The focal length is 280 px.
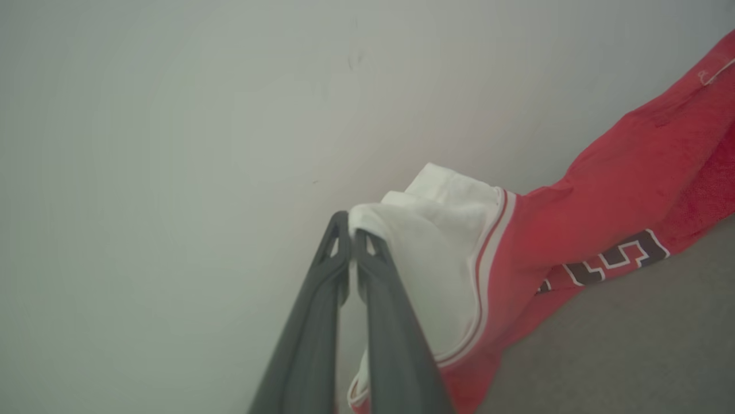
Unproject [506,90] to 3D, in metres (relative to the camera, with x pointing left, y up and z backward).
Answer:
(-0.177, 0.138, -0.355)

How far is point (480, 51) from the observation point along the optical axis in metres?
0.328

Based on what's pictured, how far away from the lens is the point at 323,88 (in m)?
0.302

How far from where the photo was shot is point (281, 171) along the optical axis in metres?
0.326

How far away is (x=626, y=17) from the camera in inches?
14.14

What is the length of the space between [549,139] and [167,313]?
0.576 metres

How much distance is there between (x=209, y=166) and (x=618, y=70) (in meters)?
0.558

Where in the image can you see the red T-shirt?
(619,189)

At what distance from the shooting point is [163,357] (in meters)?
0.387

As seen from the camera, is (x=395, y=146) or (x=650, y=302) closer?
(x=650, y=302)

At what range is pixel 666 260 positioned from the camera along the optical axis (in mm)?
245

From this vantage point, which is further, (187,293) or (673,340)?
(187,293)

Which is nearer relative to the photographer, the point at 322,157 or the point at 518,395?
the point at 518,395

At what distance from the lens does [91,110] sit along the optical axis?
0.838ft

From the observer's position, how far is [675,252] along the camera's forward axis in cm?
24.3

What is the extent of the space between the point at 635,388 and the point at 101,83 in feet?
1.647

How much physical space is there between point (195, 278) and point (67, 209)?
15.1 centimetres

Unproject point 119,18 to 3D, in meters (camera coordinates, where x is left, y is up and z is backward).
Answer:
(0.220, 0.160, -0.235)
